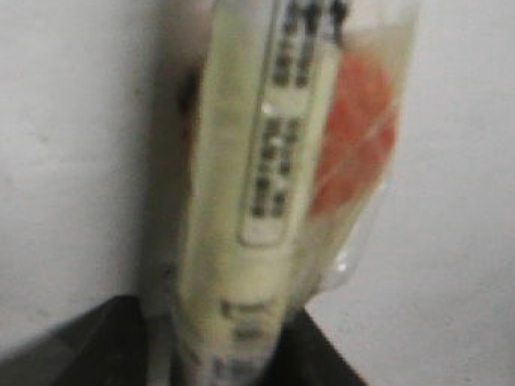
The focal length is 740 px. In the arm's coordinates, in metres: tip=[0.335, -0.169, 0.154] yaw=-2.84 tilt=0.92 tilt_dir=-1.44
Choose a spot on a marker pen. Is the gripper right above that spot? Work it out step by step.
Marker pen: pixel (281, 141)
Going straight down, the gripper lands at: (202, 353)
Error right in the picture ≈ -0.002 m
Error up in the picture ≈ 0.012 m
Picture right, in the arm's axes = (cos(yaw), sin(yaw)) = (cos(-2.84), sin(-2.84)) = (-0.955, -0.297)
Picture up, in the arm's axes = (-sin(yaw), cos(yaw)) = (0.297, -0.955)
Move = error right · picture right + error up · picture up = -0.002 · (-0.955, -0.297) + 0.012 · (0.297, -0.955) = (0.005, -0.011) m
Goal = tip + move = (0.335, -0.169) + (0.005, -0.011) = (0.340, -0.180) m
Distance to move = √(0.005² + (-0.011)²) = 0.012 m
Lined up (within 0.02 m)? 0.012 < 0.02, so yes
